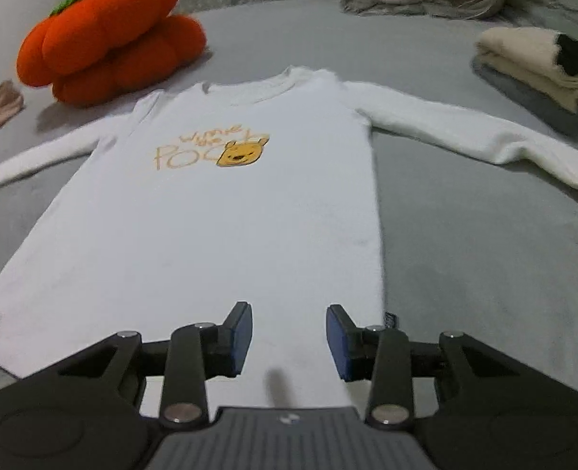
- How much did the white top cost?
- Can't tell from the photo.
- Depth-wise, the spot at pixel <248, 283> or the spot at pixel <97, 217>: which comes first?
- Going with the spot at pixel <248, 283>.
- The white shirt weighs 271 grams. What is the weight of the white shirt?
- The white shirt weighs 271 grams.
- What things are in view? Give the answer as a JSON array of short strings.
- ["white long-sleeved shirt", "puffy orange object", "folded cream and dark fabric", "grey surface", "black gripper"]
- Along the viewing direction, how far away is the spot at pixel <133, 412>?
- It's 5.4 centimetres away.
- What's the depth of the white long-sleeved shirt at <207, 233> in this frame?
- The camera is 26.2 centimetres from the white long-sleeved shirt at <207, 233>.
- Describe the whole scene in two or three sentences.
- A white long-sleeved top with a Winnie the Pooh design on its chest is spread out flat on a grey surface. A puffy orange object sits at the upper left, and some folded fabric lies at the upper right. The black fingers of a gripper reach in from the bottom edge.
